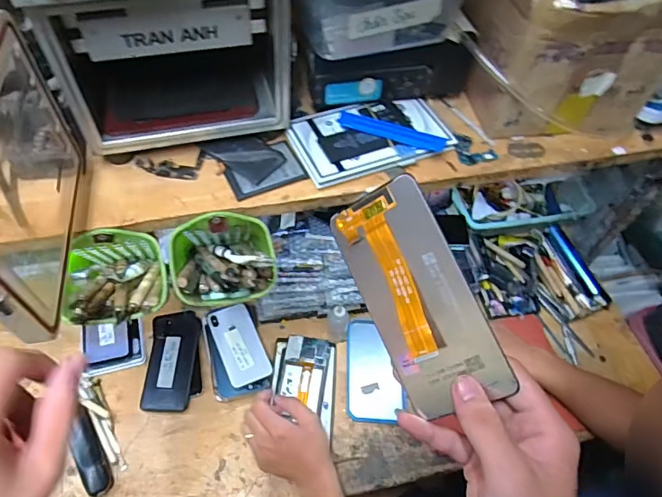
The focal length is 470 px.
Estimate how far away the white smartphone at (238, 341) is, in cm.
77.6
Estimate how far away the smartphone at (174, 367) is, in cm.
77.7
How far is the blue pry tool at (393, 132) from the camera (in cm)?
50.7
